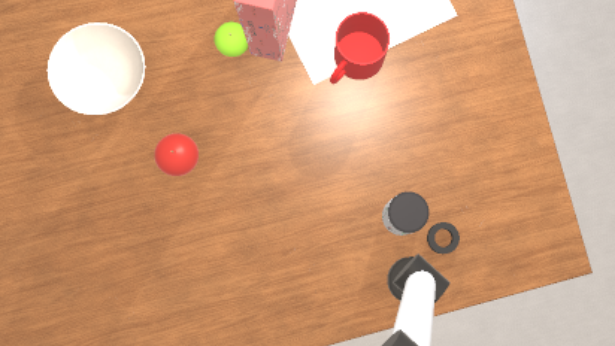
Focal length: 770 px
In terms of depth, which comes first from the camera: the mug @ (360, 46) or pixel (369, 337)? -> the mug @ (360, 46)
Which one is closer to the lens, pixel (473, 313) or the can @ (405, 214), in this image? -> the can @ (405, 214)
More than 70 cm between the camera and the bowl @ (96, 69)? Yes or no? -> yes
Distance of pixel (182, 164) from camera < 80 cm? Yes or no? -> no
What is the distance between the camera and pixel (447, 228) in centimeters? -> approx. 132 cm
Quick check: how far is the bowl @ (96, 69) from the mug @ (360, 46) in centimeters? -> approx. 46 cm
